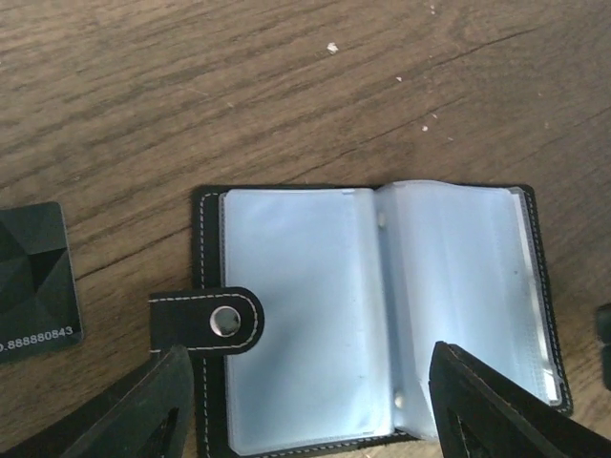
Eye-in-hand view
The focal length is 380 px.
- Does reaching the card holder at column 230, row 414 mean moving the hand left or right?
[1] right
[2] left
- 2
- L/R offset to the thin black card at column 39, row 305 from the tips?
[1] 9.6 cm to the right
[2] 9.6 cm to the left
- 2
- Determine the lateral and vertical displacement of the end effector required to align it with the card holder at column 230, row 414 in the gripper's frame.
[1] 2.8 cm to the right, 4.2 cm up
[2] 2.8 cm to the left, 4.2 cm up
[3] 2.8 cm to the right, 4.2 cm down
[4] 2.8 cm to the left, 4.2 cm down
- 4
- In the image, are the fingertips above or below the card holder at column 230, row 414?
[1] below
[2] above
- 2
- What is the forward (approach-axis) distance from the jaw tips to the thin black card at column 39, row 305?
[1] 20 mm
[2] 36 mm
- 2
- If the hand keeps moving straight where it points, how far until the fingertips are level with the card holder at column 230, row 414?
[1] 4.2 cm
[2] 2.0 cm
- 2
